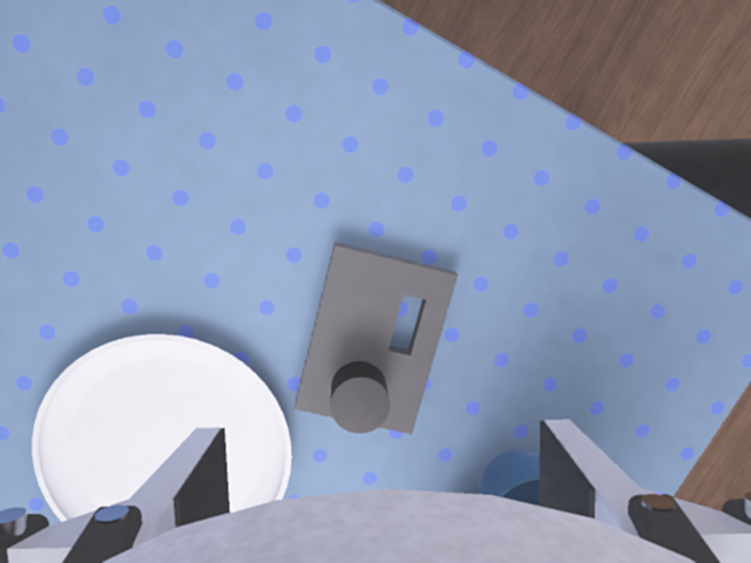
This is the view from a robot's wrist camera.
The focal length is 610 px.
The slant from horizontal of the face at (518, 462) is 81°.
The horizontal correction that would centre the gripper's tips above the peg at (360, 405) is 6 cm.
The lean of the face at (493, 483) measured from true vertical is 6°.
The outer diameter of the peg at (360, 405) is 3 cm.
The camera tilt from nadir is 12°.
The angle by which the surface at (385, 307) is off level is 0°.
